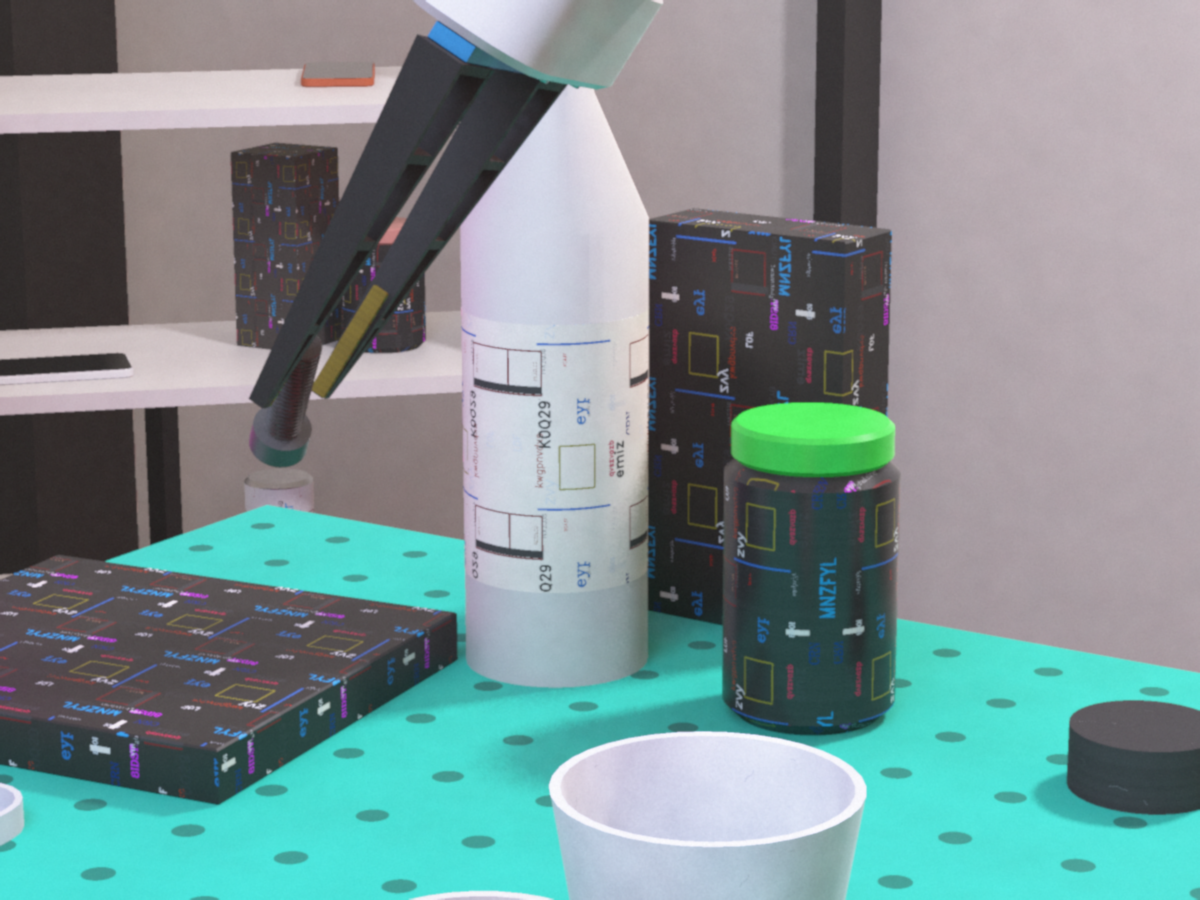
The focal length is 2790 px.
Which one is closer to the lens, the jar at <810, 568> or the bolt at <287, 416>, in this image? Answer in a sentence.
Of the jar at <810, 568> and the bolt at <287, 416>, nearest the camera position is the bolt.
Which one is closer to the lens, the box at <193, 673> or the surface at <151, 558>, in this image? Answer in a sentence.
Of the box at <193, 673> and the surface at <151, 558>, nearest the camera position is the box at <193, 673>.
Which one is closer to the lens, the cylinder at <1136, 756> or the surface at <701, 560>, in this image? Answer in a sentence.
Of the cylinder at <1136, 756> and the surface at <701, 560>, nearest the camera position is the cylinder at <1136, 756>.
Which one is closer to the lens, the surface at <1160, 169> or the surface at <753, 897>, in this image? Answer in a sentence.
Of the surface at <1160, 169> and the surface at <753, 897>, nearest the camera position is the surface at <753, 897>.
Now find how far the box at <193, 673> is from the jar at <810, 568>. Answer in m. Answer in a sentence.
Between the jar at <810, 568> and the box at <193, 673>, the distance is 0.24 m.
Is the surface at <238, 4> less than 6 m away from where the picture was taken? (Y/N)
Y
